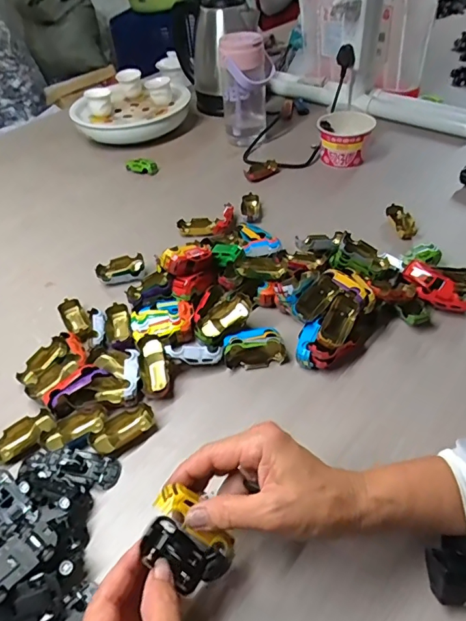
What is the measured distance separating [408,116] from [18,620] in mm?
888

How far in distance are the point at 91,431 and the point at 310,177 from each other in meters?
0.55

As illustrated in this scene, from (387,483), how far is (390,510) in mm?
17

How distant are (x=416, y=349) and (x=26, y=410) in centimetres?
42.0

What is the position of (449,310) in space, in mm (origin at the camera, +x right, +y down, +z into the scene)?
(246, 0, 515)

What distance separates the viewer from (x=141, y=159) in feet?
2.75

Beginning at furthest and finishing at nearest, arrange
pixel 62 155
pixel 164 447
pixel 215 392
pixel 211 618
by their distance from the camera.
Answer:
1. pixel 62 155
2. pixel 215 392
3. pixel 164 447
4. pixel 211 618

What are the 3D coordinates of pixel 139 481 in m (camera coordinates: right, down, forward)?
(-0.086, 0.157, 0.418)

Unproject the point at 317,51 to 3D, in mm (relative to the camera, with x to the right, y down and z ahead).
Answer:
(178, -547, 961)

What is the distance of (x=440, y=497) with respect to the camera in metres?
0.31

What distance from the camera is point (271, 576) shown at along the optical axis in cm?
34.3

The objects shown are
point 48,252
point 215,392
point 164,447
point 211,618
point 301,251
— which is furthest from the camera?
point 48,252

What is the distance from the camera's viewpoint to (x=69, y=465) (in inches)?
16.13

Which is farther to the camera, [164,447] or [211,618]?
[164,447]

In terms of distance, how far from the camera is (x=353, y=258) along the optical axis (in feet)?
1.80

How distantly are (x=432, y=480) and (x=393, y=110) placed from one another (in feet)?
2.39

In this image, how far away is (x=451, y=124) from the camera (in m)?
0.77

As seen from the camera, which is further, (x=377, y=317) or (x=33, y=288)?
(x=33, y=288)

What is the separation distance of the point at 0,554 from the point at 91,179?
0.67 meters

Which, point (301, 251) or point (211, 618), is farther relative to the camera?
point (301, 251)

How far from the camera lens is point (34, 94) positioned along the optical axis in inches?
80.74

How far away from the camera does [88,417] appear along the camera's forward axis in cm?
46.2

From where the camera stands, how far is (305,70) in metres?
1.03
